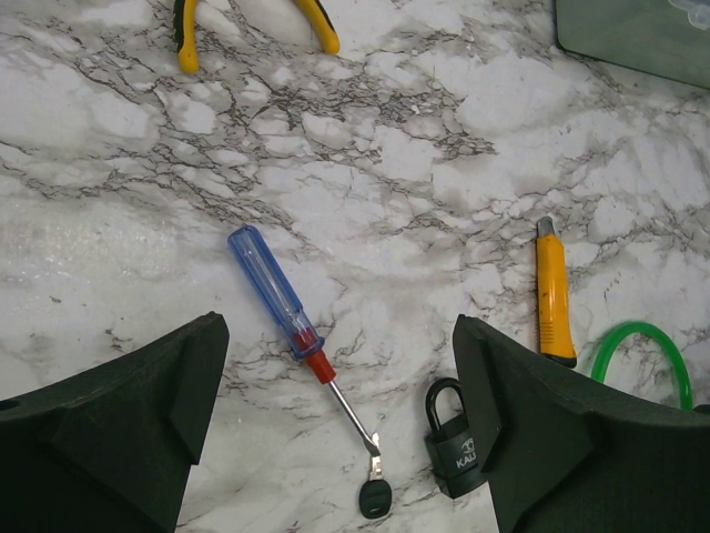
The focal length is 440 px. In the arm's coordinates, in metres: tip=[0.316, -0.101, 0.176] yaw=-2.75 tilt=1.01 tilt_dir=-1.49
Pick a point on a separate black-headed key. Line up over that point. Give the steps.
Separate black-headed key: at (375, 493)
Going straight down, the gripper lands at: (242, 313)
Offset right in the picture ≈ 0.103 m
Offset up in the picture ≈ -0.139 m
Picture right, in the arm's axes = (cos(yaw), sin(yaw)) = (cos(-2.75), sin(-2.75)) = (-0.924, -0.382)
Picture up, in the arm's axes = (-sin(yaw), cos(yaw)) = (0.382, -0.924)
Move = offset right * picture right + offset up * picture up = 0.103 * (-0.924, -0.382) + (-0.139) * (0.382, -0.924) = (-0.148, 0.089) m
Target = tip + move = (0.316, -0.101) + (-0.148, 0.089) = (0.168, -0.012) m
Distance to move = sqrt((-0.148)^2 + 0.089^2) = 0.173 m
Lined up already (within 0.02 m)? 0.173 >= 0.02, so no
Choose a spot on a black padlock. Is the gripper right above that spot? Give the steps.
Black padlock: at (449, 443)
Going straight down, the gripper lands at: (242, 313)
Offset right in the picture ≈ 0.158 m
Offset up in the picture ≈ -0.103 m
Picture right, in the arm's axes = (cos(yaw), sin(yaw)) = (cos(-2.75), sin(-2.75)) = (-0.924, -0.382)
Picture up, in the arm's axes = (-sin(yaw), cos(yaw)) = (0.382, -0.924)
Move = offset right * picture right + offset up * picture up = 0.158 * (-0.924, -0.382) + (-0.103) * (0.382, -0.924) = (-0.185, 0.035) m
Target = tip + move = (0.316, -0.101) + (-0.185, 0.035) = (0.131, -0.066) m
Distance to move = sqrt((-0.185)^2 + 0.035^2) = 0.188 m
Lined up (within 0.02 m)? 0.188 >= 0.02, so no
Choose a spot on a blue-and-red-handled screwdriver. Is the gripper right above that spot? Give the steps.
Blue-and-red-handled screwdriver: at (247, 244)
Going straight down, the gripper lands at: (242, 313)
Offset right in the picture ≈ -0.001 m
Offset up in the picture ≈ 0.044 m
Picture right, in the arm's axes = (cos(yaw), sin(yaw)) = (cos(-2.75), sin(-2.75)) = (-0.924, -0.382)
Picture up, in the arm's axes = (-sin(yaw), cos(yaw)) = (0.382, -0.924)
Move = offset right * picture right + offset up * picture up = -0.001 * (-0.924, -0.382) + 0.044 * (0.382, -0.924) = (0.018, -0.040) m
Target = tip + move = (0.316, -0.101) + (0.018, -0.040) = (0.334, -0.141) m
Distance to move = sqrt(0.018^2 + (-0.040)^2) = 0.044 m
Lined up (within 0.02 m)? 0.044 >= 0.02, so no
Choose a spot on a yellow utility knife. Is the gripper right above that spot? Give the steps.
Yellow utility knife: at (553, 289)
Going straight down, the gripper lands at: (242, 313)
Offset right in the picture ≈ 0.276 m
Offset up in the picture ≈ 0.019 m
Picture right, in the arm's axes = (cos(yaw), sin(yaw)) = (cos(-2.75), sin(-2.75)) = (-0.924, -0.382)
Picture up, in the arm's axes = (-sin(yaw), cos(yaw)) = (0.382, -0.924)
Move = offset right * picture right + offset up * picture up = 0.276 * (-0.924, -0.382) + 0.019 * (0.382, -0.924) = (-0.248, -0.123) m
Target = tip + move = (0.316, -0.101) + (-0.248, -0.123) = (0.068, -0.224) m
Distance to move = sqrt((-0.248)^2 + (-0.123)^2) = 0.277 m
Lined up (within 0.02 m)? 0.277 >= 0.02, so no
